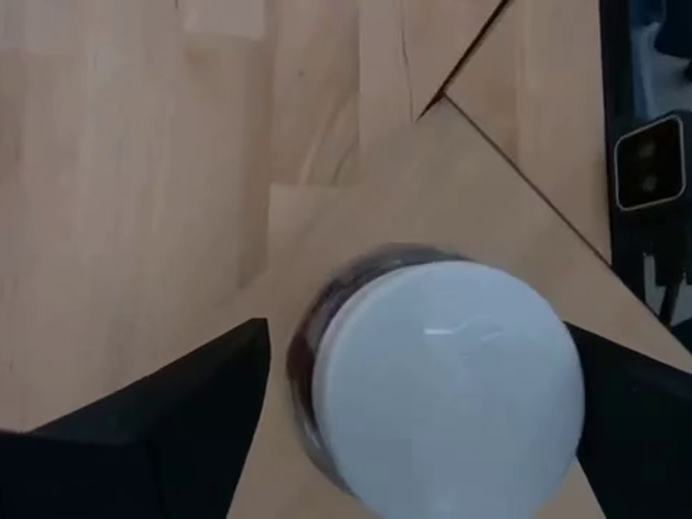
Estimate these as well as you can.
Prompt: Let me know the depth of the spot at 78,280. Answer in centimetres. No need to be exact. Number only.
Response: 23

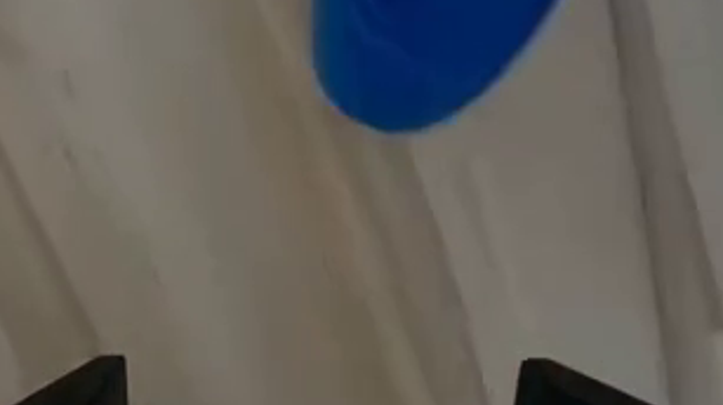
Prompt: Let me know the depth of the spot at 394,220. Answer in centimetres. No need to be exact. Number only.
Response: 23

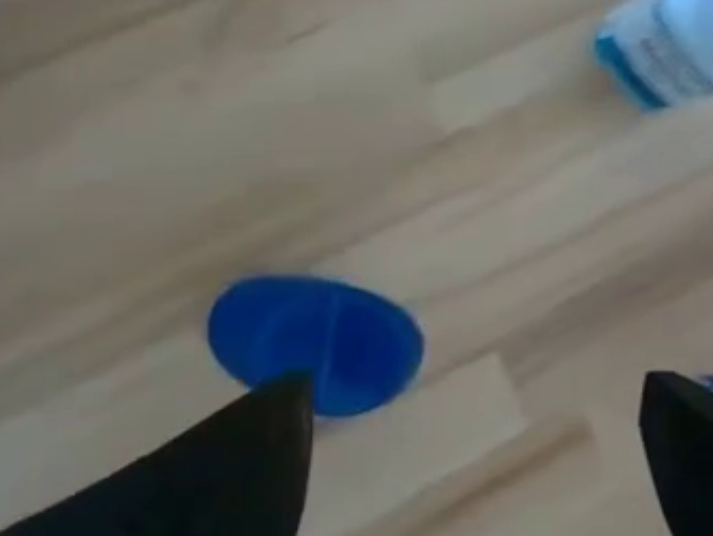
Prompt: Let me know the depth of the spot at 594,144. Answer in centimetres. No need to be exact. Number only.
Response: 32

